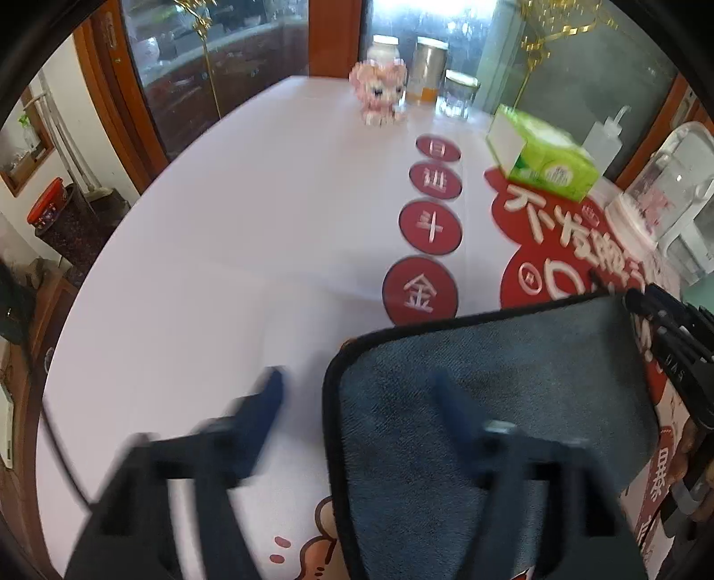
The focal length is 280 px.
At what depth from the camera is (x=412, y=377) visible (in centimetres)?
15.1

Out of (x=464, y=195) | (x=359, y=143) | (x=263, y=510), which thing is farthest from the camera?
(x=359, y=143)

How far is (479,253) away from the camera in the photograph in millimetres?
208

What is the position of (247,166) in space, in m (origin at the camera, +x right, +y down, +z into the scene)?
(-0.111, -0.139, 0.241)

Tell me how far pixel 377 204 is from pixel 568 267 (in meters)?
0.202

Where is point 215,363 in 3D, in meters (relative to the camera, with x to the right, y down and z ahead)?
(-0.089, 0.039, 0.157)

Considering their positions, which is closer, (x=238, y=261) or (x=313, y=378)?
(x=313, y=378)

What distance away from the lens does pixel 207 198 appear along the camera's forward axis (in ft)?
0.719

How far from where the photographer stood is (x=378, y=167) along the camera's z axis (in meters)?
0.248

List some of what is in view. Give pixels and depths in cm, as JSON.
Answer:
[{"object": "towel", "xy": [491, 402], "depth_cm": 14.5}, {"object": "tabletop", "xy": [223, 268], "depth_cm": 18.7}]

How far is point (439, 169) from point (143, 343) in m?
0.313

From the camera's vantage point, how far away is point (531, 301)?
19.2 cm

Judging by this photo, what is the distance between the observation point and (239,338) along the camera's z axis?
0.165m

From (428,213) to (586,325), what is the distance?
0.172 meters

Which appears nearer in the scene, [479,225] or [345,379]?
[345,379]

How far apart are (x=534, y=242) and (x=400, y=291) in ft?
0.512

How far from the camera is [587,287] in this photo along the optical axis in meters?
0.205

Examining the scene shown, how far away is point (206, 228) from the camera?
203mm
